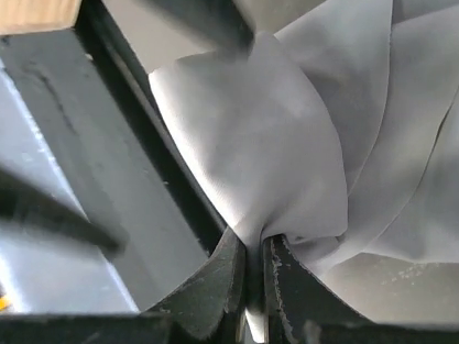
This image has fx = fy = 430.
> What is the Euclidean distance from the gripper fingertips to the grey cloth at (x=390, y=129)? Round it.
The distance separating the grey cloth at (x=390, y=129) from the fingertips is 0.06 m.
